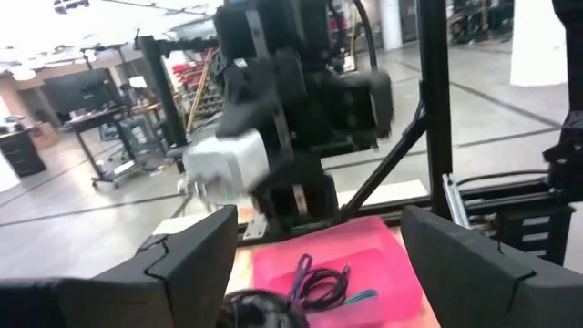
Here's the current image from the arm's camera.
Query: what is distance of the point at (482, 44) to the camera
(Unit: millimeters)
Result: 5380 millimeters
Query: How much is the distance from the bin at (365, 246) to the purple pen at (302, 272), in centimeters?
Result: 14.0 centimeters
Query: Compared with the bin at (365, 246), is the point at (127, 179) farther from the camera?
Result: yes
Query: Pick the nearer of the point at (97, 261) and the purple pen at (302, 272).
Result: the purple pen at (302, 272)
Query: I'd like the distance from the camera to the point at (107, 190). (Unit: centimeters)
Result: 374.9 centimeters
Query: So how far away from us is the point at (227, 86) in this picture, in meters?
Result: 0.204 meters
